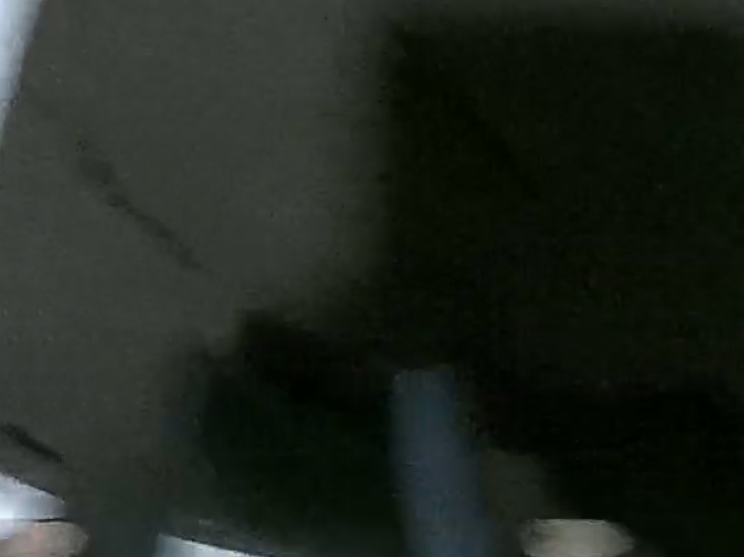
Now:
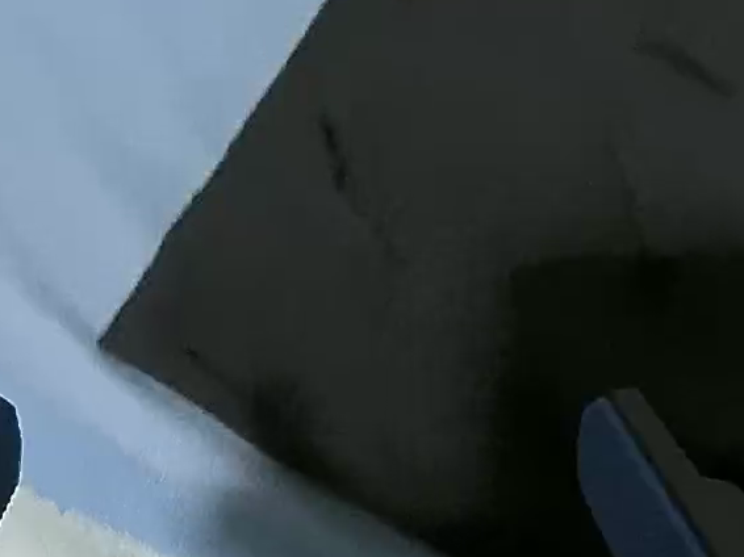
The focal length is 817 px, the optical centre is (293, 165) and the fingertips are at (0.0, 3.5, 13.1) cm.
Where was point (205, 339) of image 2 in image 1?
[22, 413]
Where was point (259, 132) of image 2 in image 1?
[12, 150]
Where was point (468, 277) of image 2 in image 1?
[278, 253]
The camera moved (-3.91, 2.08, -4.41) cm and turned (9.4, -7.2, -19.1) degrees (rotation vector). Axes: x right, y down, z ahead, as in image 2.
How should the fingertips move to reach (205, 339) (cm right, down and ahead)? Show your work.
Match in image 1: (22, 413)
Lens distortion: too large to triangulate
Depth by eye ≈ 22.4 cm
Right of the camera ≈ -2.5 cm
Down from the camera ≈ 4.9 cm
From the fingertips = (right, down, depth) − fingertips = (-2.5, 4.9, 22.4) − (0.0, 3.5, 13.1) = (-2.5, 1.4, 9.3) cm
Between the fingers? no
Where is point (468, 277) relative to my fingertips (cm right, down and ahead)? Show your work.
Match in image 1: (278, 253)
Lens distortion: small
Corrected for the turn = (278, 253) rotated by (-9.4, 7.2, 19.1) degrees = (329, 398)
Shift in x = 329 − 468 = -139 px
Pixels from centre = 329 − 293 = 36 px
Depth = (focal length × move right − pixels from centre × move ahead) / shift = (817 × (-3.91) − 36 × (-4.41)) / (-139) = (-3194.47 − (-158.76)) / (-139) = -3035.71 / (-139) = 21.8 cm
Right of the camera ≈ 4.8 cm
Down from the camera ≈ 3.1 cm
From the fingertips = (right, down, depth) − fingertips = (4.8, 3.1, 21.8) − (0.0, 3.5, 13.1) = (4.8, -0.4, 8.7) cm
Between the fingers? no
